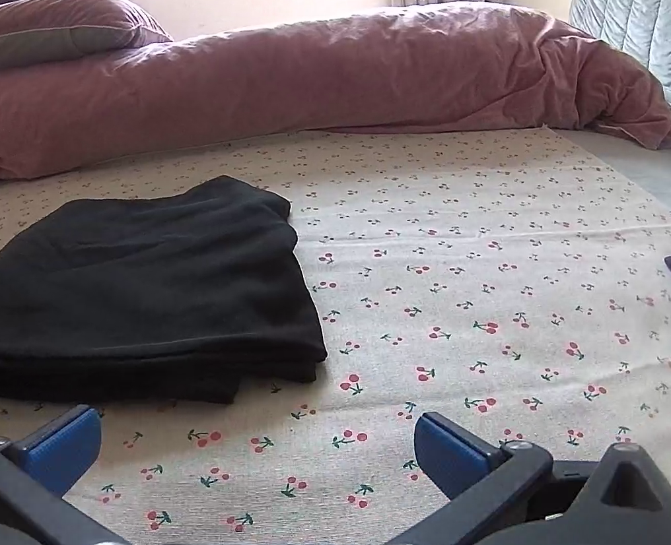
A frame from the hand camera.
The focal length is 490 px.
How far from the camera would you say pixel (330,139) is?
Close to 74.7 cm.
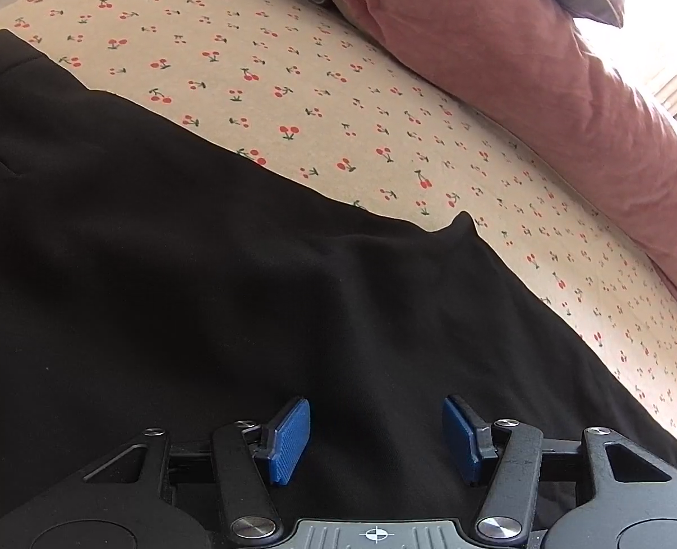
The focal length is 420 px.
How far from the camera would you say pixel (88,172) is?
Close to 15.8 cm.
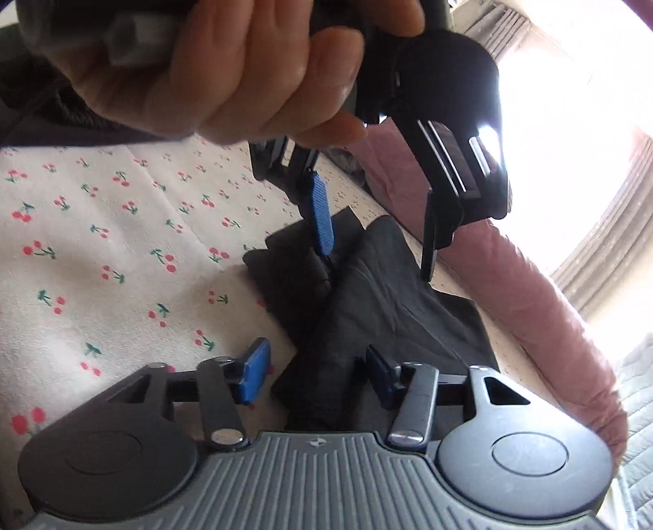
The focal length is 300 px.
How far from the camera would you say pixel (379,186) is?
Close to 66.4 cm.
